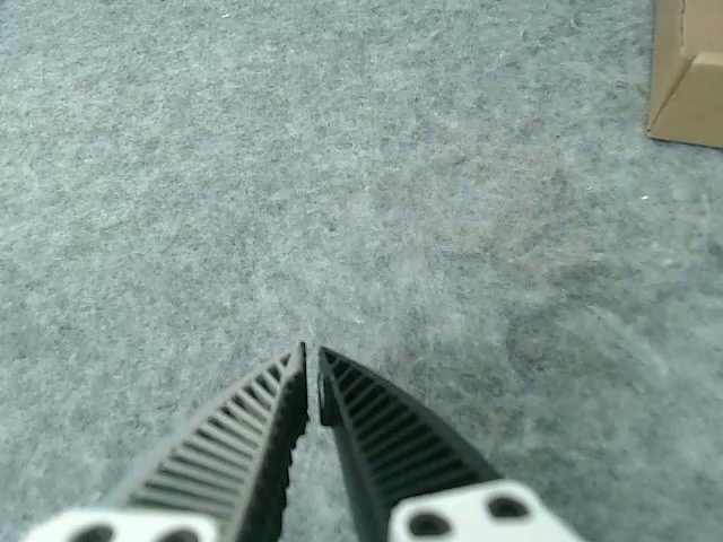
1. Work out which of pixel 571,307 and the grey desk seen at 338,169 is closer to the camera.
pixel 571,307
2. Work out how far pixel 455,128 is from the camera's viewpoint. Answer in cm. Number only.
22.1
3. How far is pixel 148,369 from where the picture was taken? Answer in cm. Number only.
18.6
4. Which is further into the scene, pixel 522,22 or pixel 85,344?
pixel 522,22
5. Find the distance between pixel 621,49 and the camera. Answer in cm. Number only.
23.1
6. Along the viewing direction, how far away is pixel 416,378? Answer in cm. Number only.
17.3
